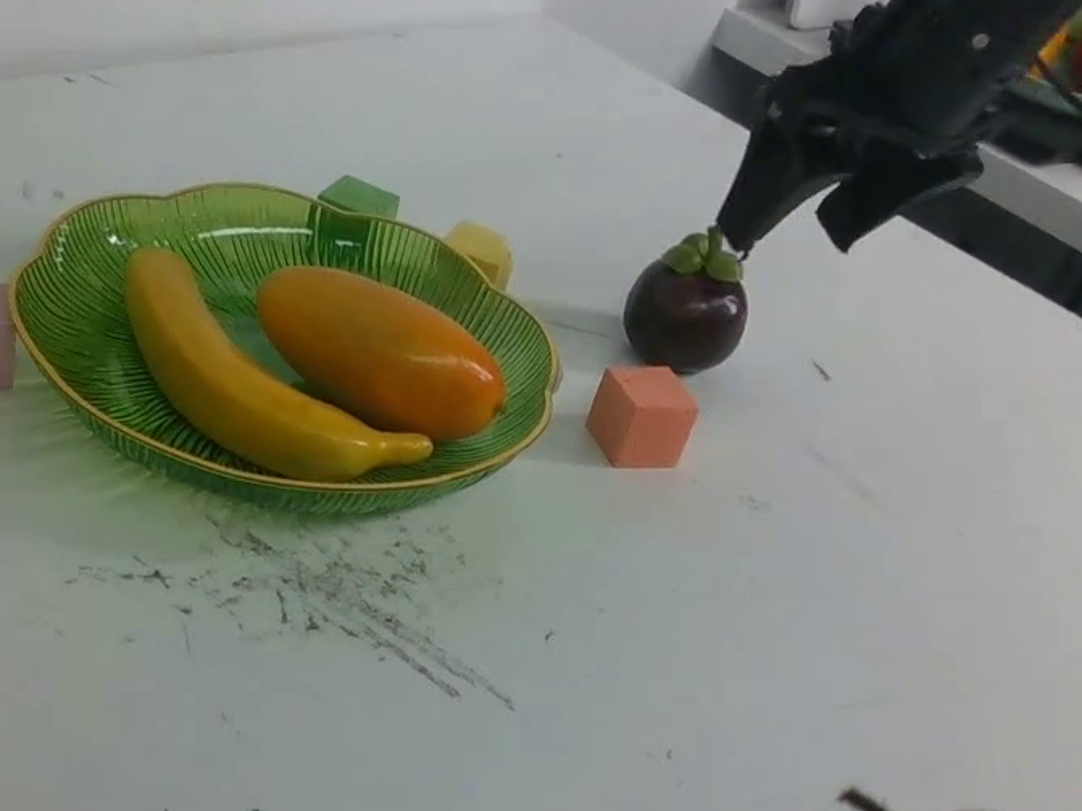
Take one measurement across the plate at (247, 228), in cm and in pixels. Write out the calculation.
Actual size ≈ 24.0 cm
Edges: (16, 273), (546, 426)
Apparent size = √((546 − 16)² + (426 − 273)²) = 552 px
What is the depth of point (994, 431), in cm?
80.7
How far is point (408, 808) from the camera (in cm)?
51.3
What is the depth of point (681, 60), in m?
1.33
